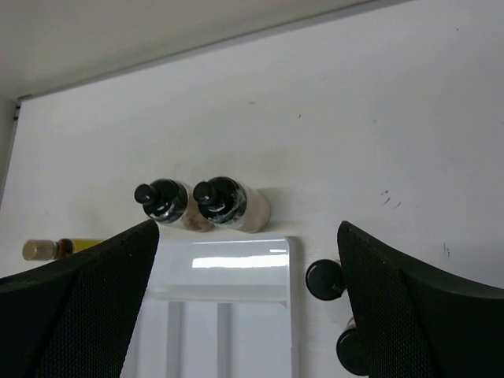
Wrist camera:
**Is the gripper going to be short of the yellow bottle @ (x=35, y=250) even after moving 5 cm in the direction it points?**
Yes.

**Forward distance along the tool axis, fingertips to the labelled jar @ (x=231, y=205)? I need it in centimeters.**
13.3 cm.

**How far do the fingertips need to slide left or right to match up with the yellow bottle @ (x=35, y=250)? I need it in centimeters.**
28.8 cm to the left.

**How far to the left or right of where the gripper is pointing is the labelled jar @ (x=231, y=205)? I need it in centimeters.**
2.7 cm to the left.

